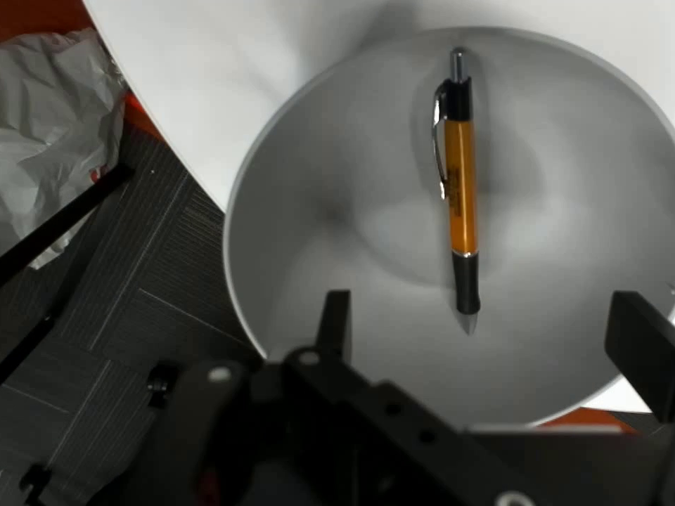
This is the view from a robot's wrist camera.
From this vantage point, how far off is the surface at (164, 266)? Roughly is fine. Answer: 119cm
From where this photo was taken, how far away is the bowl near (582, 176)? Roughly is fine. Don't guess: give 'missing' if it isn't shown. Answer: 22cm
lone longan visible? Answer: Nope
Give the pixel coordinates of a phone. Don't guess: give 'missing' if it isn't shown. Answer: missing
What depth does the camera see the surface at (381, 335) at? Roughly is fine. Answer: 25cm
